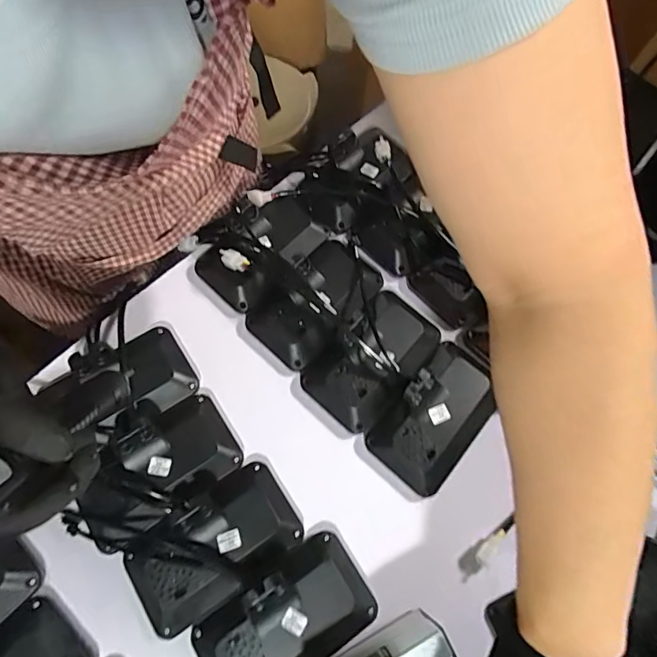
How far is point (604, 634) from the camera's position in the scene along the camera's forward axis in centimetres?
27.2

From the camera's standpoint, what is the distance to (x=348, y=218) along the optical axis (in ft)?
1.968

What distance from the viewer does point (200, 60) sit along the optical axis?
224mm

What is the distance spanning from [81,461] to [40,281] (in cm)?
29.4

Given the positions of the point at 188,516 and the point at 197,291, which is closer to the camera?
the point at 188,516

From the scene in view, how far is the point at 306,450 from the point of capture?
1.707ft

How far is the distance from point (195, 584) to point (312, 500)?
0.440 ft

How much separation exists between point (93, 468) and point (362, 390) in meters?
0.283

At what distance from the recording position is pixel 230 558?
1.483ft

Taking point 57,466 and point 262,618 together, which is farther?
point 262,618

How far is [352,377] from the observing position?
518 millimetres

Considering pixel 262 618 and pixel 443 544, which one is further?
pixel 443 544

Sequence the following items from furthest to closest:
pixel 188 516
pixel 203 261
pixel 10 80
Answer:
pixel 203 261 → pixel 188 516 → pixel 10 80

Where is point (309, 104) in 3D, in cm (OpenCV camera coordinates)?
(-4.4, -51.3, 105.5)

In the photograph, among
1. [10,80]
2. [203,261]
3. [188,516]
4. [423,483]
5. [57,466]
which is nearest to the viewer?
[10,80]

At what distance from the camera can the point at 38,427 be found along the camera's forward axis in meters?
0.278

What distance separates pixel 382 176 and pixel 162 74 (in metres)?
0.419

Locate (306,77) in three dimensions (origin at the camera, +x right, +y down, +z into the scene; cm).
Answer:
(-5.2, -58.1, 106.4)

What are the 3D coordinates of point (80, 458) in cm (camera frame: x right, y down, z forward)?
(-16.1, 8.4, 30.5)

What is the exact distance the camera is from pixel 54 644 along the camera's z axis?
0.434 metres

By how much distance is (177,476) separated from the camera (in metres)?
0.475

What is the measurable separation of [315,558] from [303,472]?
8.3cm

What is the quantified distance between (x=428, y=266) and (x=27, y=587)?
0.528 m
